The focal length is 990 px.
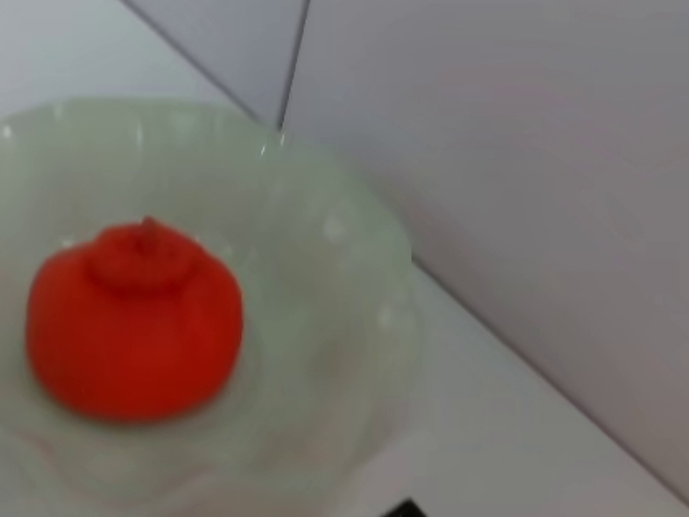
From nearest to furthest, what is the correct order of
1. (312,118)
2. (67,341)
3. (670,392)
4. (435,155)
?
1. (67,341)
2. (670,392)
3. (435,155)
4. (312,118)

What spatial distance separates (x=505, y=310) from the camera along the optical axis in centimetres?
47.9

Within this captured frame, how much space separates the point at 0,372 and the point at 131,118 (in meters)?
0.135

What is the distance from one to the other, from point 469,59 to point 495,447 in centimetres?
17.3

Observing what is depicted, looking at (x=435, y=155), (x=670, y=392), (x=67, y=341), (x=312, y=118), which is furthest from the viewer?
(x=312, y=118)

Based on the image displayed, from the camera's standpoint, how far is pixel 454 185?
0.473 meters

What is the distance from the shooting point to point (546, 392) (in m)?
0.471

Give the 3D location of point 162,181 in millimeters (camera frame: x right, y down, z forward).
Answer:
(-87, -37, 471)

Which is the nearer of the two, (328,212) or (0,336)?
(0,336)

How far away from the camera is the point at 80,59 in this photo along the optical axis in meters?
0.570

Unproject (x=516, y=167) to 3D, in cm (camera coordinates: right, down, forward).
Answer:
(7.7, -4.1, 44.1)

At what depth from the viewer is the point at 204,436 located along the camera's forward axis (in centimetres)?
40.7

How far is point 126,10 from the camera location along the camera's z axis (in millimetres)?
614

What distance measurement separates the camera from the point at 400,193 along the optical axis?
0.502 m

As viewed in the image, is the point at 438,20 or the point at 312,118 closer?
the point at 438,20

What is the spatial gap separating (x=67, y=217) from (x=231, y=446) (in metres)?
0.131

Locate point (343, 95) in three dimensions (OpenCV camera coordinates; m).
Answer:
(0.000, -0.084, 0.507)

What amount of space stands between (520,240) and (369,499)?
0.138 m

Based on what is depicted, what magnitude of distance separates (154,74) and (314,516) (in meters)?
0.294

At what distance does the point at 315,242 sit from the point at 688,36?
0.604ft

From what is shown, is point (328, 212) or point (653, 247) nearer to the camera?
point (653, 247)

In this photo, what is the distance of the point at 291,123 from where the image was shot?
1.796ft

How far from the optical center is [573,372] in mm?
462
